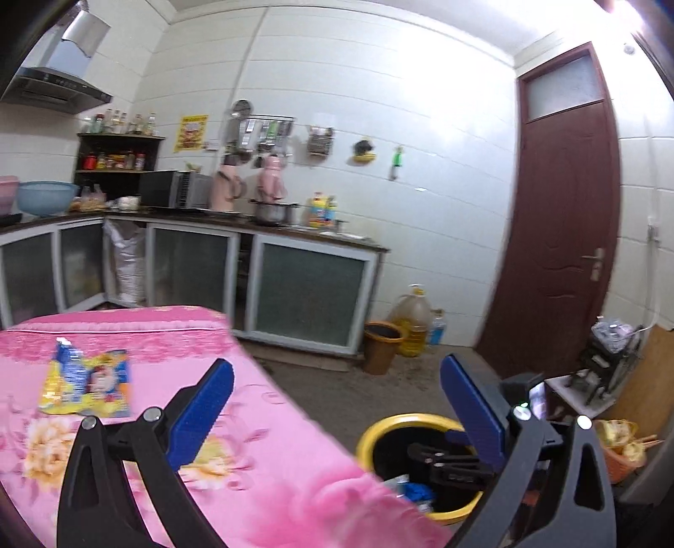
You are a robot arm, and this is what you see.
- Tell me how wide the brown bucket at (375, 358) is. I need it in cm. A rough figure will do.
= 20
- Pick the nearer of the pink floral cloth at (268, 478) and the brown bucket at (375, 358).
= pink floral cloth
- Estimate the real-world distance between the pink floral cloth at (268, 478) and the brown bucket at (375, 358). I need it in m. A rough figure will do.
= 1.27
